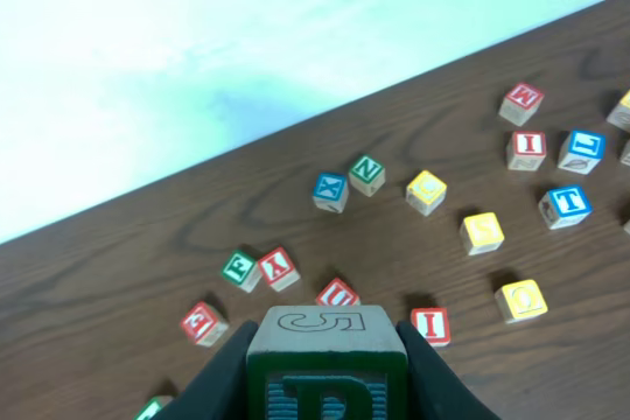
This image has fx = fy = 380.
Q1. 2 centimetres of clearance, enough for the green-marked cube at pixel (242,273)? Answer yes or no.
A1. no

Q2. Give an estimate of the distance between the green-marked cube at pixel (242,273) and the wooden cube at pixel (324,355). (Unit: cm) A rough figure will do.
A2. approximately 33 centimetres

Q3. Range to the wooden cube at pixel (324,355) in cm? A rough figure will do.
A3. approximately 7 centimetres

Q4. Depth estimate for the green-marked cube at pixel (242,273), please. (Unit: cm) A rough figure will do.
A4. approximately 39 centimetres

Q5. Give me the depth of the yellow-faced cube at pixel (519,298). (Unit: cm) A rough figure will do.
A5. approximately 33 centimetres

